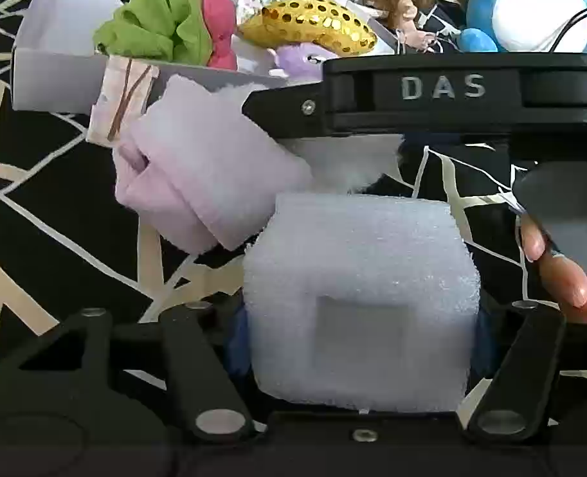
A string stretched from the spot at (11,43) to the spot at (454,360) would measure 311 millimeters.
Measured in 3D, the distance from the spot at (553,2) to the spot at (21,170) is 632 millimeters.
The actual distance between the spot at (272,137) and the spot at (294,169) is close to 14 millimeters.
From the camera's viewpoint, the closer of the spot at (454,360) and the spot at (11,43) is the spot at (454,360).
In this photo, of the spot at (294,169) and the spot at (553,2), the one closer to the camera is the spot at (294,169).
From the look of it, the spot at (21,170) is 188 millimeters from the camera.
From where the picture was taken, the spot at (180,357) is about 84 millimeters away.
The spot at (272,137) is at a depth of 165 millimeters.
